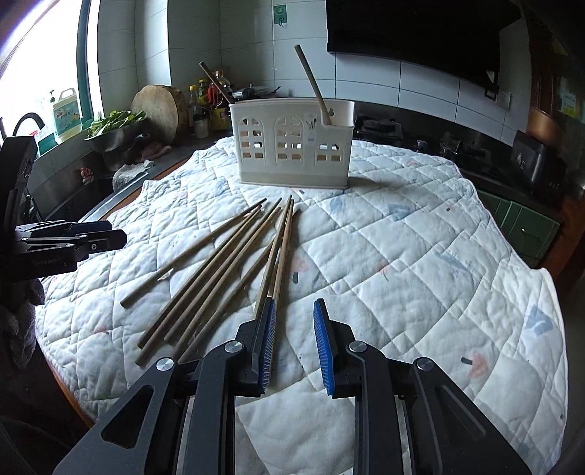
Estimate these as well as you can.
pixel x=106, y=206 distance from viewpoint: 420 mm.
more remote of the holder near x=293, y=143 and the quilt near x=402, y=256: The holder.
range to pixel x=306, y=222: 283 mm.
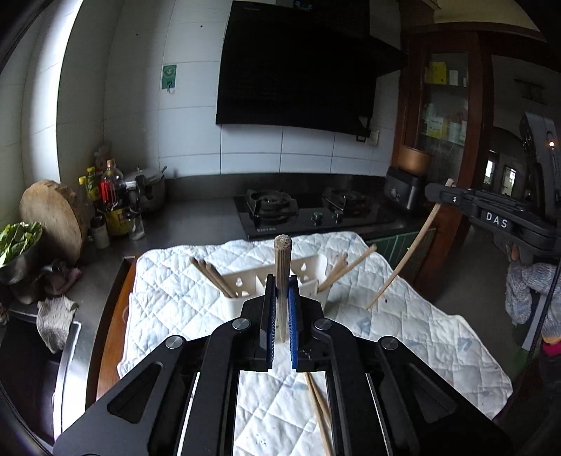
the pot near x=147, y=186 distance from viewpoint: 751 mm.
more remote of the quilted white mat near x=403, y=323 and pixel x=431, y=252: Pixel x=431, y=252.
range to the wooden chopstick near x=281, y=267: 106 mm.
